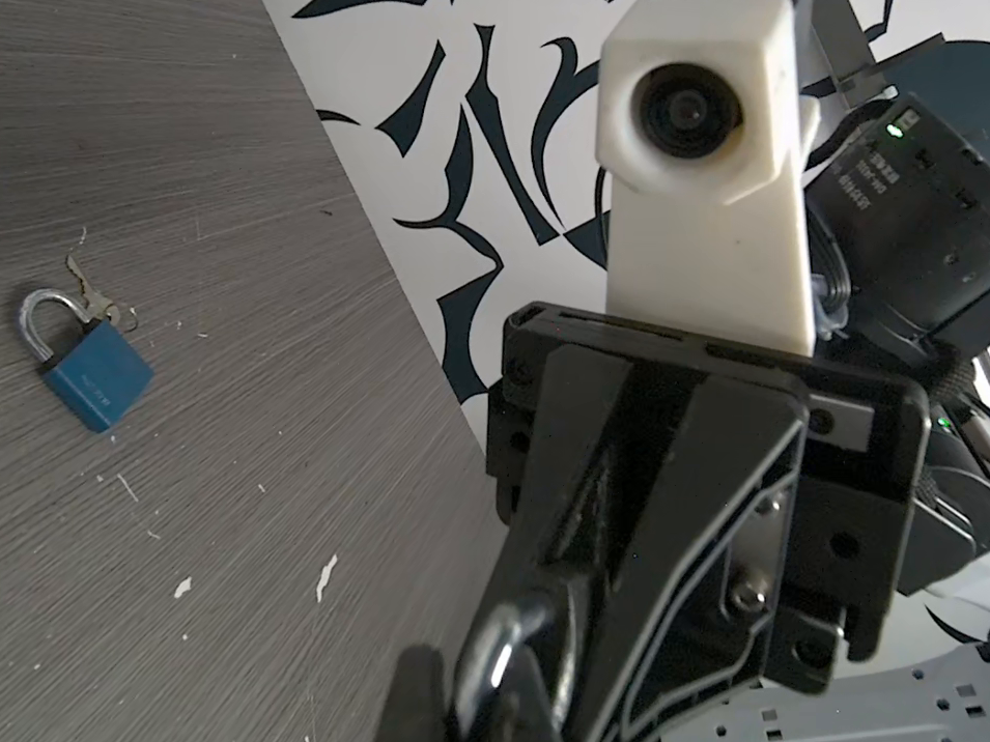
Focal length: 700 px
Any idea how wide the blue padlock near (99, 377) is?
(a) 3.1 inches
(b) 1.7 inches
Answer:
b
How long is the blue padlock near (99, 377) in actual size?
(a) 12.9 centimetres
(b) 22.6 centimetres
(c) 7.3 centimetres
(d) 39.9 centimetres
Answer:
c
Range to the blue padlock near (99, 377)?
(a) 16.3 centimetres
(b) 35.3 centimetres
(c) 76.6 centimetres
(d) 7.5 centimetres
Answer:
b
